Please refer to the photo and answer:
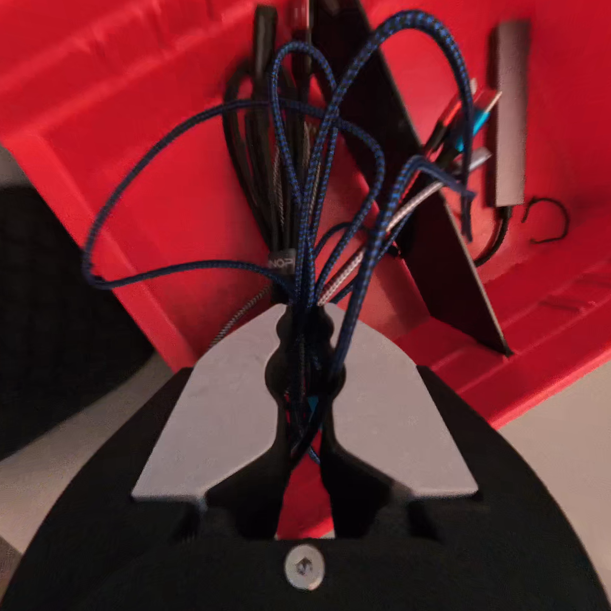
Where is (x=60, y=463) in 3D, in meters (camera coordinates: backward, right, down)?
(-0.220, -0.160, 0.104)

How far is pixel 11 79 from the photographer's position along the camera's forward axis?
12.7 centimetres

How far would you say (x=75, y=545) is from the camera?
0.05 metres

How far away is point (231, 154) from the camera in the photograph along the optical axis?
0.19 metres

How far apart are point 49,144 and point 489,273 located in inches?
10.18

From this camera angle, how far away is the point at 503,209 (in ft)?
0.76

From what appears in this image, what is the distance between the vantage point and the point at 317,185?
0.15 metres

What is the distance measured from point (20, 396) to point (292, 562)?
0.710 ft

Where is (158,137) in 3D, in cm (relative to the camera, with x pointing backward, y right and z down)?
(-20.3, -8.3, -9.4)

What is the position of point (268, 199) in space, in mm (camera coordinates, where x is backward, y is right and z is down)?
(-183, -19, -55)

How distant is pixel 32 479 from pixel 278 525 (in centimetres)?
18.2

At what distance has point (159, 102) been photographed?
17.9cm

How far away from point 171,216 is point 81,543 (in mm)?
184

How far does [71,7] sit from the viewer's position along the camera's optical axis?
0.12m

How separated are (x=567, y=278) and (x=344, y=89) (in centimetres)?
17.1

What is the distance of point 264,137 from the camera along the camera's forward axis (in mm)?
181

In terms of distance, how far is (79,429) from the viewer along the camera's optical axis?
0.718ft
